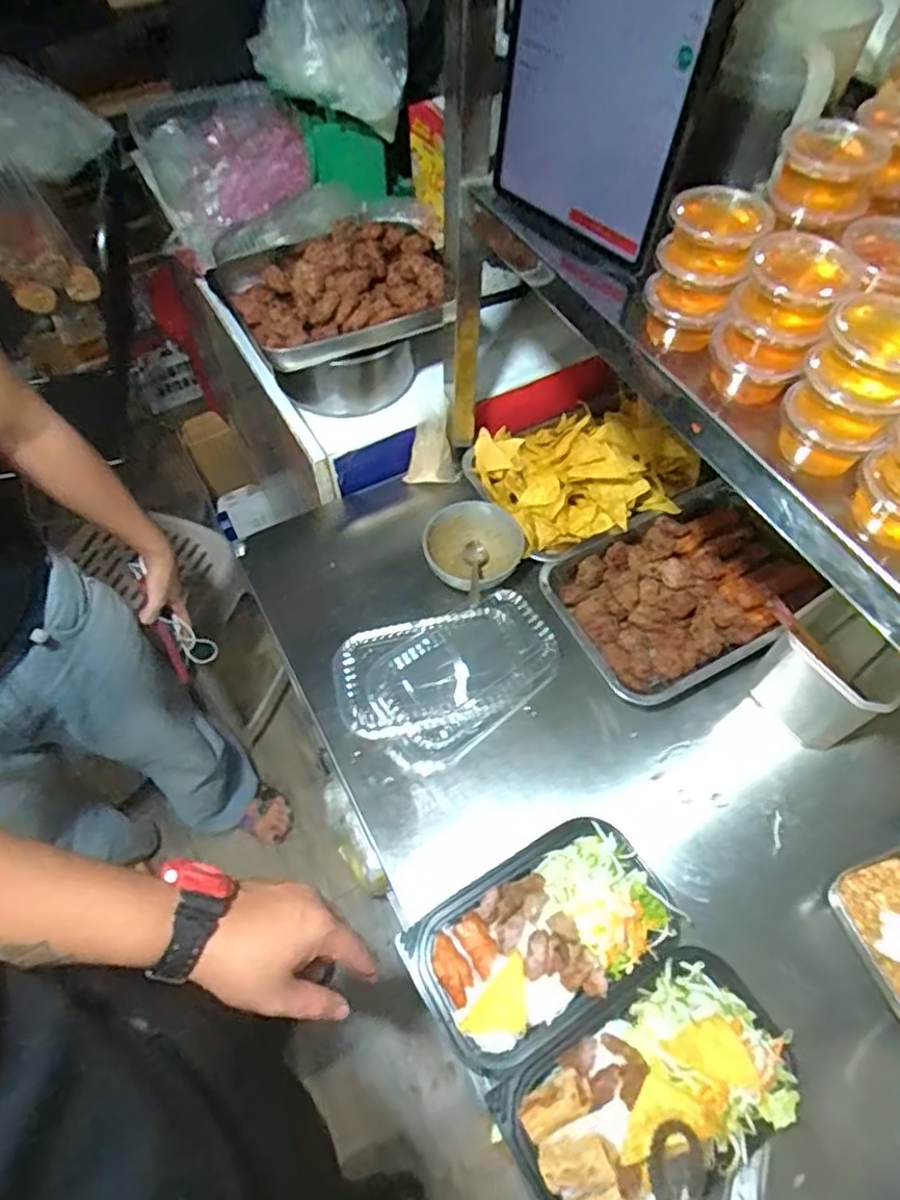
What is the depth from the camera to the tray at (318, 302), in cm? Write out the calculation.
Edge pixels: (236, 320), (438, 249)
Real size across the line of sight ≈ 25.3 cm
Apparent size = √((438 − 236)² + (320 − 249)²) = 214 px
Focal length ≈ 680 px
Depth = focal length × real size / apparent size = 680 × 25.3 / 214 = 80.4 cm
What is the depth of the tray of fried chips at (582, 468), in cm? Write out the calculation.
Edge pixels: (493, 502), (677, 434)
Real size across the line of sight ≈ 24.0 cm
Apparent size = √((677 − 493)² + (502 − 434)²) = 196 px
Depth = focal length × real size / apparent size = 680 × 24.0 / 196 = 83.3 cm
